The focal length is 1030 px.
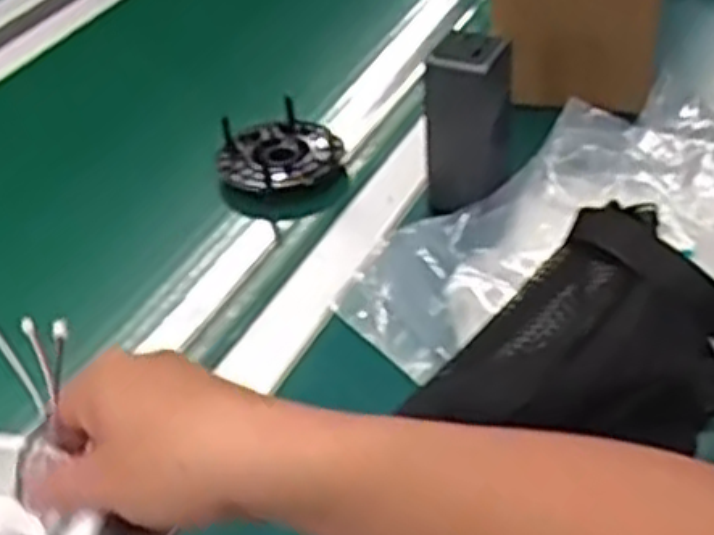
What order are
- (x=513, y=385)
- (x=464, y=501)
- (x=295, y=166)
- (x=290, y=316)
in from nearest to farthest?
(x=464, y=501), (x=513, y=385), (x=290, y=316), (x=295, y=166)

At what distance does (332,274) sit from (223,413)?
30.3 cm

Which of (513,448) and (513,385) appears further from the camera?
(513,385)

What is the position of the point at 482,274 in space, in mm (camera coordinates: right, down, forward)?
(76, 4, 622)

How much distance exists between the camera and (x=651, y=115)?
2.359ft

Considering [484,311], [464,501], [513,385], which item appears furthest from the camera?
[484,311]

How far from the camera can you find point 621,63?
71.6 cm

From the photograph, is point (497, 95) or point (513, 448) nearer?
point (513, 448)

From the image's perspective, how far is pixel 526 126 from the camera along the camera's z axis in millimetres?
713

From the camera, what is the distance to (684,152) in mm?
684

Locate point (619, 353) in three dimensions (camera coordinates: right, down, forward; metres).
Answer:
(0.136, 0.045, 0.527)

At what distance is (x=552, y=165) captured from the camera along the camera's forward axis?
0.704 meters

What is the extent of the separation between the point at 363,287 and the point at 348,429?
286 millimetres

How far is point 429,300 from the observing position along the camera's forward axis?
26.13 inches

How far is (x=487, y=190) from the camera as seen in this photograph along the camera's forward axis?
71.1 cm

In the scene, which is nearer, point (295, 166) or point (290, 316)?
point (290, 316)

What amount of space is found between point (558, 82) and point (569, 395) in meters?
0.329

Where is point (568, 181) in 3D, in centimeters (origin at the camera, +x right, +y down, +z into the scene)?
(14.2, -5.8, 68.8)

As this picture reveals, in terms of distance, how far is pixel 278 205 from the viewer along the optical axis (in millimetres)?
762

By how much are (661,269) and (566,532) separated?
219mm

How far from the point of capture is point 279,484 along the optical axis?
1.256ft

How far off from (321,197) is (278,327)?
4.82 inches

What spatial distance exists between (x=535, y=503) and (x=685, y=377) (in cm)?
23.1
